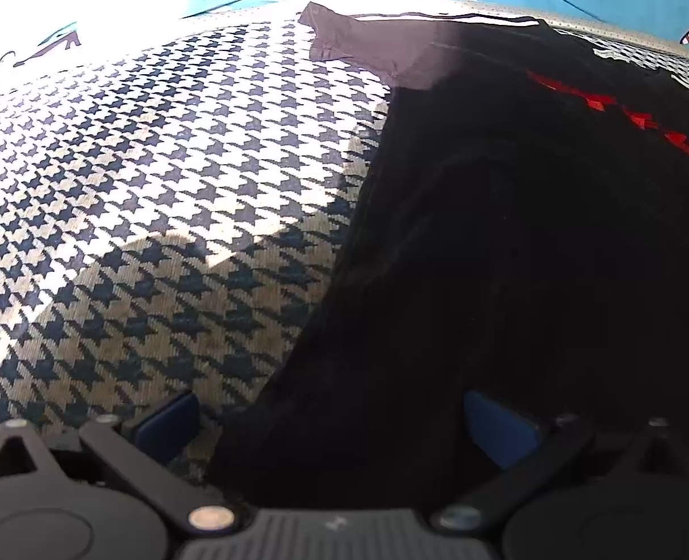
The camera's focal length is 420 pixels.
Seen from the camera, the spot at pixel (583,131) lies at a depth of 0.261 meters.
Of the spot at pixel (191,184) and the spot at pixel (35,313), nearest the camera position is the spot at pixel (35,313).
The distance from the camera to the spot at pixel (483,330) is 0.163 meters.
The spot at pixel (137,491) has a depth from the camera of 0.063 meters.
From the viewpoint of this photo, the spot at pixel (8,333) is 0.168 meters away.
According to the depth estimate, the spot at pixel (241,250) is 0.200 meters from the camera.
